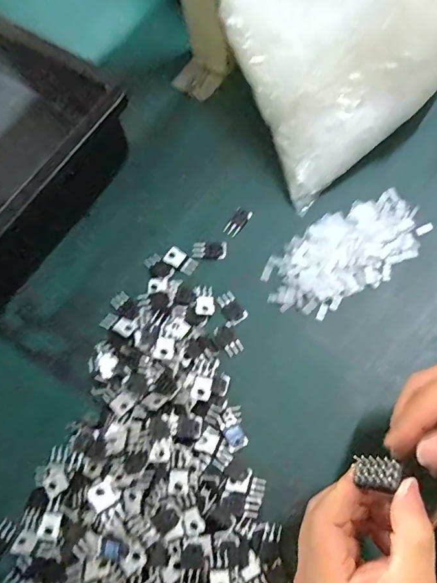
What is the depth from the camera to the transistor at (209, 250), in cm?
39.2
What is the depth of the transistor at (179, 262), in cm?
38.7
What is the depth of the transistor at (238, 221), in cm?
39.9
